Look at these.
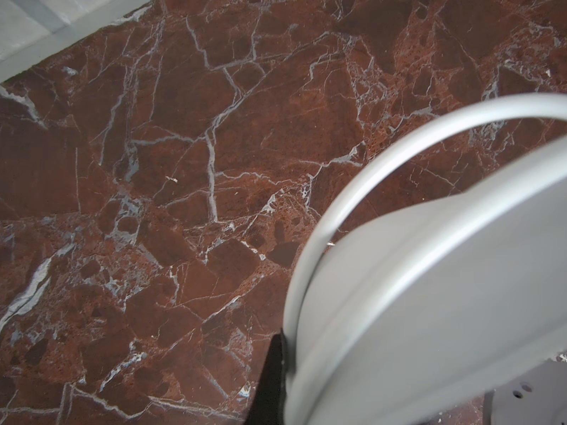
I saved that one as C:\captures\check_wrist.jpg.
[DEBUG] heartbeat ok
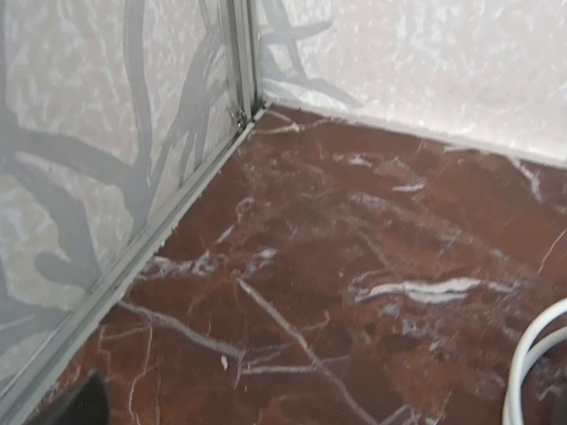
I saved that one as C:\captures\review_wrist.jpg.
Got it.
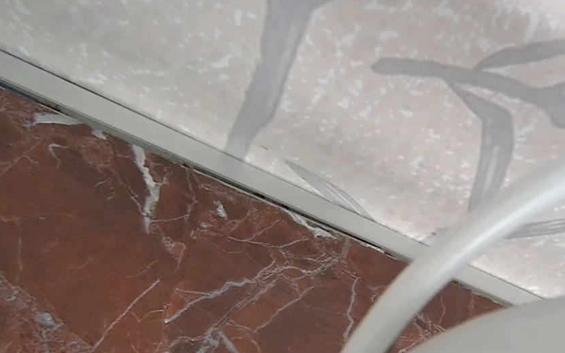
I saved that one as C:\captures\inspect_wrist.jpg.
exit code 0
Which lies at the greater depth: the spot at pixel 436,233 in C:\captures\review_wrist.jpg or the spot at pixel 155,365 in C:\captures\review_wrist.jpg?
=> spot at pixel 436,233 in C:\captures\review_wrist.jpg
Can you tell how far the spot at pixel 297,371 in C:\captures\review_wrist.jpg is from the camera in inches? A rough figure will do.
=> 13
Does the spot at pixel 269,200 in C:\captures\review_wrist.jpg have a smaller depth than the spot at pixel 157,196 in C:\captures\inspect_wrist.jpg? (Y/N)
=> N
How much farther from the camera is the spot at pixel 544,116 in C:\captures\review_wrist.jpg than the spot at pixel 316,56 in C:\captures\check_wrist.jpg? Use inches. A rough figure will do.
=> 9
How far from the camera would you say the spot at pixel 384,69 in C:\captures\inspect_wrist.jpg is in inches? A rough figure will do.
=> 12
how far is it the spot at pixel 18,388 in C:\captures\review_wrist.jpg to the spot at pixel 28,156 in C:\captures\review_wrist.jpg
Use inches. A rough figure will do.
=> 6
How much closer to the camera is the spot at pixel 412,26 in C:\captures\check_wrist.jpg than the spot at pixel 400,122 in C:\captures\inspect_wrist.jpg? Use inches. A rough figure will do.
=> 4
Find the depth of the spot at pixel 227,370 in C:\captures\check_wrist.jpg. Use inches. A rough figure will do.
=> 9
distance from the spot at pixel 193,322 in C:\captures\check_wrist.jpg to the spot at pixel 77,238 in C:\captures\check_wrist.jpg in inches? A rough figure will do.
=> 5
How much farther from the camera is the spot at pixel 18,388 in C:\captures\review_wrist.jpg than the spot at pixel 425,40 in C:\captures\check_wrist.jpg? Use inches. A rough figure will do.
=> 4
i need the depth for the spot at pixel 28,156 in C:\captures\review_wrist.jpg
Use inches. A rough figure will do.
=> 14
